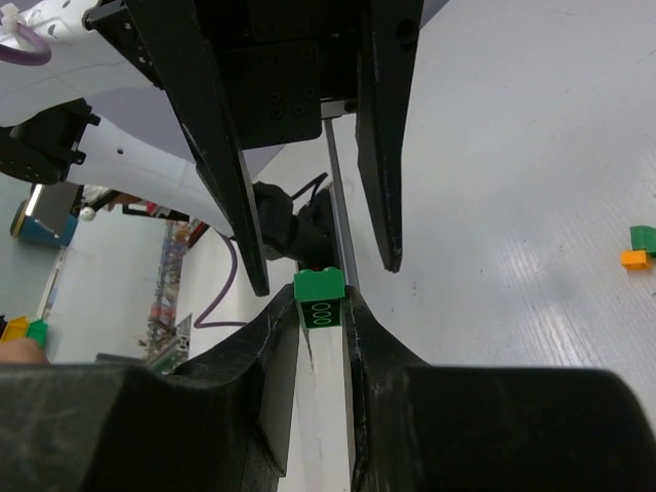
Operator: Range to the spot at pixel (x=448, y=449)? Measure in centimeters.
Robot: 3.0 centimeters
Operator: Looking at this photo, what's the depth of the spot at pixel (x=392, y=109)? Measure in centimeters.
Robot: 13.6 centimeters
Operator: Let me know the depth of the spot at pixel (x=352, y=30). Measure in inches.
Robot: 6.0 inches
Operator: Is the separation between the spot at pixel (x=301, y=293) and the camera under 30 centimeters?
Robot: yes
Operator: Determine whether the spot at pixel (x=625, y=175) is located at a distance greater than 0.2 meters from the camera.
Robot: yes
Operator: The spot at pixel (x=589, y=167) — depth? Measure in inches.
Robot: 13.9 inches
